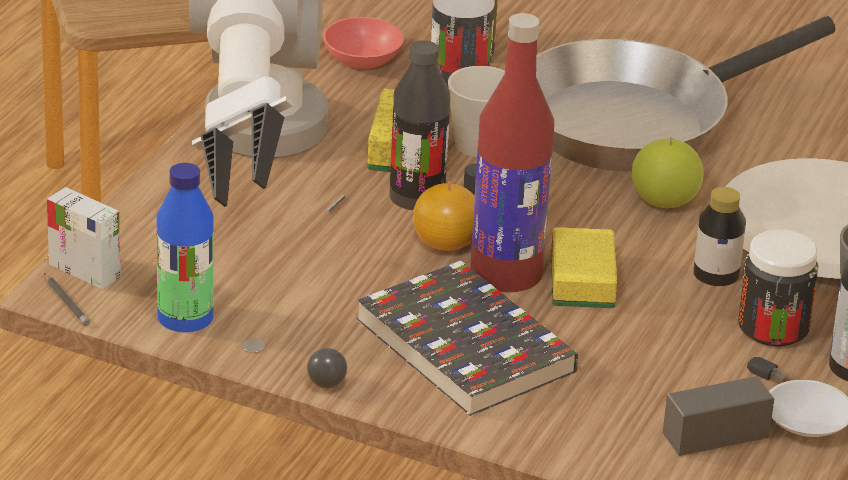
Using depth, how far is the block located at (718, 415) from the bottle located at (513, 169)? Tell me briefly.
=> approx 0.34 m
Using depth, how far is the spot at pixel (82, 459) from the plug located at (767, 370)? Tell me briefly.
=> approx 1.36 m
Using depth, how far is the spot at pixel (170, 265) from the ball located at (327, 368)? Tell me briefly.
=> approx 0.19 m
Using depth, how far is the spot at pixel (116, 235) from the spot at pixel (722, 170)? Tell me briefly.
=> approx 0.70 m
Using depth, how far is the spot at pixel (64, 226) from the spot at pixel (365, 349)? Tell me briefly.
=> approx 0.34 m
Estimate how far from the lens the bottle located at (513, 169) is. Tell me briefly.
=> The depth is 2.90 m.
